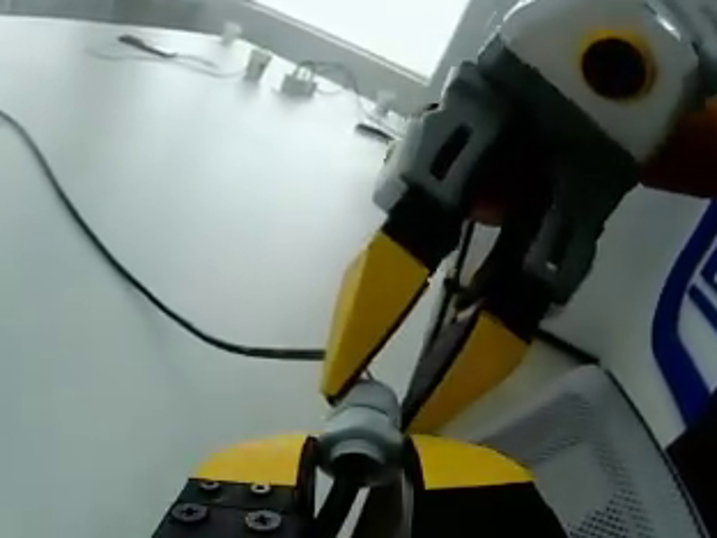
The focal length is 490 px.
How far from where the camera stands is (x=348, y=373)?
0.457ft

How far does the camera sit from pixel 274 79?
1.515m

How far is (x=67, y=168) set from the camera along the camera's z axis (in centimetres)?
48.1

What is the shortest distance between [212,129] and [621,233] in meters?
2.191

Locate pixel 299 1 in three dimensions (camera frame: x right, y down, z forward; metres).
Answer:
(-0.338, -1.518, 2.457)

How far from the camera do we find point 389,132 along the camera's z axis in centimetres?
149.9

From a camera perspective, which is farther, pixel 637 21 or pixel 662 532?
pixel 662 532

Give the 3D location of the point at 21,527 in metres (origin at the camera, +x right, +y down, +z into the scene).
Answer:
(-0.171, 0.140, 0.180)

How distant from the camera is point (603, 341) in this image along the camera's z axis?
8.095 feet

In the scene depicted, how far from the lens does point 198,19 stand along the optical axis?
256.5cm

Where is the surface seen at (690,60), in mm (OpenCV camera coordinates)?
(115, -68, 127)

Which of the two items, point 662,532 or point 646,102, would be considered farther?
point 662,532

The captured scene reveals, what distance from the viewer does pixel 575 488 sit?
236 mm

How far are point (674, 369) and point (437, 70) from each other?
1843 mm

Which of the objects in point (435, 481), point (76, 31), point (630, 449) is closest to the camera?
point (435, 481)

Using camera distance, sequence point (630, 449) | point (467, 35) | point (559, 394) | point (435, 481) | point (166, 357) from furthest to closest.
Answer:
1. point (467, 35)
2. point (166, 357)
3. point (559, 394)
4. point (630, 449)
5. point (435, 481)

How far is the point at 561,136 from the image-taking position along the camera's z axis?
0.568 feet

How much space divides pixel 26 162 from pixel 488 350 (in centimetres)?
53.3

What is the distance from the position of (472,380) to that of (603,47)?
11.8 cm

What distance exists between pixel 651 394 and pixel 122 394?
2138mm

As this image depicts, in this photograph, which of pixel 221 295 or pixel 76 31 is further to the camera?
pixel 76 31

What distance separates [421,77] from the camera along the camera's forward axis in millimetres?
2409

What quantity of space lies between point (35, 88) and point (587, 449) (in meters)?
0.844
